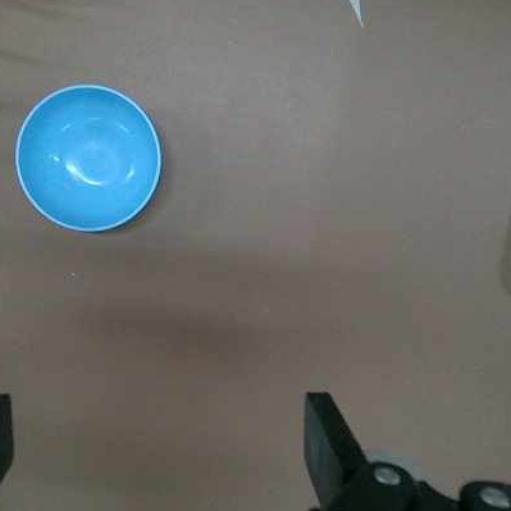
- How far across, left or right, is the blue bowl near (89, 151) from the jaws?
[A] 3.7 inches to the left
[B] 3.7 inches to the right
- [A] 3.7 inches to the left
- How much more forward travel do the fingers need to be level with the blue bowl near (89, 151)?
[A] 13.5 inches
[B] 48.0 inches
[C] 25.5 inches
- [A] 13.5 inches
